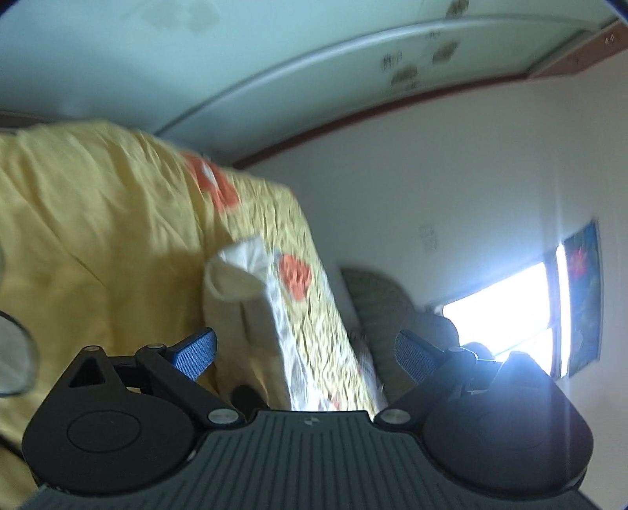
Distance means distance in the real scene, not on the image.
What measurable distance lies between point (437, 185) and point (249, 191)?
137.4 centimetres

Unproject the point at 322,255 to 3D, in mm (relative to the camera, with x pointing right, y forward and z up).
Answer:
(69, 1624, 53)

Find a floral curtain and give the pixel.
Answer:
(585, 294)

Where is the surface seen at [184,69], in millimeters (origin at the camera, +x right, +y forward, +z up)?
(-282, 507, 440)

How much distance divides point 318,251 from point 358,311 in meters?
0.40

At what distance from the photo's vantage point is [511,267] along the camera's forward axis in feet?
4.96

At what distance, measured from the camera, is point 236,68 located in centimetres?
59.9

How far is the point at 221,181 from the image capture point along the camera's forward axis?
1.089 feet

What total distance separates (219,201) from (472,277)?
1.64 metres

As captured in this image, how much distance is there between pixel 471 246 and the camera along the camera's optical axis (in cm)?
152.6

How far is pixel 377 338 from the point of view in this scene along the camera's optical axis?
64.37 inches

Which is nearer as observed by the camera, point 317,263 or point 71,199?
point 71,199

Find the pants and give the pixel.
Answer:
[240,271]

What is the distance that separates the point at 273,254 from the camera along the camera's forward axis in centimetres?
46.3

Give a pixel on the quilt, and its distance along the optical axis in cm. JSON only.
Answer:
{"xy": [98, 220], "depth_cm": 13.8}

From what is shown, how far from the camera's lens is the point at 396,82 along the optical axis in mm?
1128

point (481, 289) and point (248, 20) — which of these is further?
point (481, 289)

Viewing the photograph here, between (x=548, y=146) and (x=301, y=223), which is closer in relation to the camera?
(x=301, y=223)

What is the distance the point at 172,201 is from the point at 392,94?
145.4cm

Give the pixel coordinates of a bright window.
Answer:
(506,302)

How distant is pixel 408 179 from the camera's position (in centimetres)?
150.3
